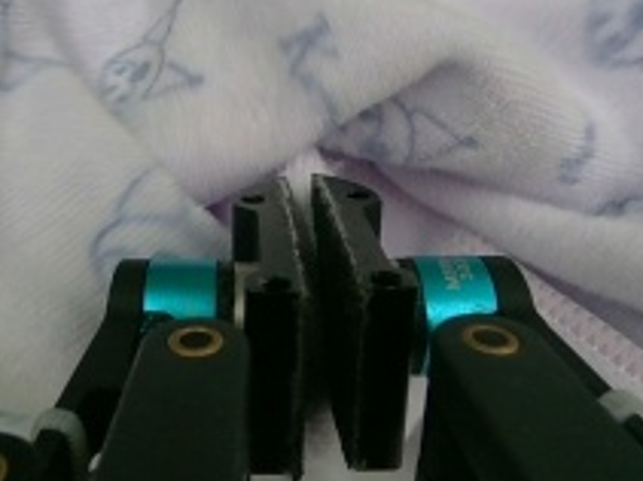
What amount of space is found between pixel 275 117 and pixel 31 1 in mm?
75

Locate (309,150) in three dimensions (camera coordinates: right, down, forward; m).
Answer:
(-0.003, -0.019, 0.138)

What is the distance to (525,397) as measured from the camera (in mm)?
66

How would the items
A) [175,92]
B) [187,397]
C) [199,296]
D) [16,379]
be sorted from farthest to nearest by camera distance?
1. [175,92]
2. [16,379]
3. [199,296]
4. [187,397]

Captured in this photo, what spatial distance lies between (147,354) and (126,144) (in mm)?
72

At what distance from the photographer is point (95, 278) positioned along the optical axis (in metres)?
0.117

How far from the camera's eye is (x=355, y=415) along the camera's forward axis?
0.087 m

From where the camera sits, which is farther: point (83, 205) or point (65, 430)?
point (83, 205)

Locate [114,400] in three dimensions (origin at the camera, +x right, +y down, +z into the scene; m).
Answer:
(-0.024, 0.018, 0.073)

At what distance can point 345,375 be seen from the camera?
9.0 cm

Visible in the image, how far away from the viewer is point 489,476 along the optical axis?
63 mm

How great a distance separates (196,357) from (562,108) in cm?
8.4

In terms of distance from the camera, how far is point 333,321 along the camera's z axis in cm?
9.6

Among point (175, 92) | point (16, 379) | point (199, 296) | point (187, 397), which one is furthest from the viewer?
point (175, 92)

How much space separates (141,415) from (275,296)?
27mm

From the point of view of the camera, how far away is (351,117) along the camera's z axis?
5.16 inches

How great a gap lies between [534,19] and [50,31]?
0.367ft

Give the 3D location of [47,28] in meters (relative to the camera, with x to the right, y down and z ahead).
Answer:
(-0.067, -0.052, 0.152)

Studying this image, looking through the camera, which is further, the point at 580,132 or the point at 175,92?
the point at 175,92

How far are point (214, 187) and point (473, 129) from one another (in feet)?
0.168

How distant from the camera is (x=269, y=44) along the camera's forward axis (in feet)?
0.447

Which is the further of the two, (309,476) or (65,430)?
(309,476)

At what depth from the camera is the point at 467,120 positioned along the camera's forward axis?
4.97 inches
